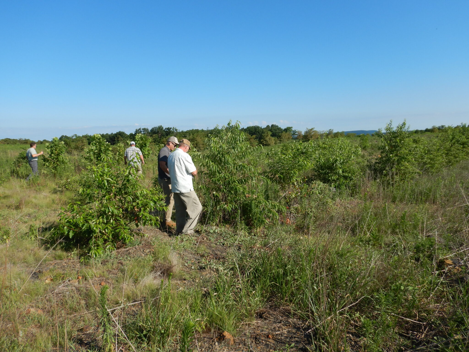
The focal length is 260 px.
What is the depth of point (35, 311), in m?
2.78
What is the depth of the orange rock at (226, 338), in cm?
248.8
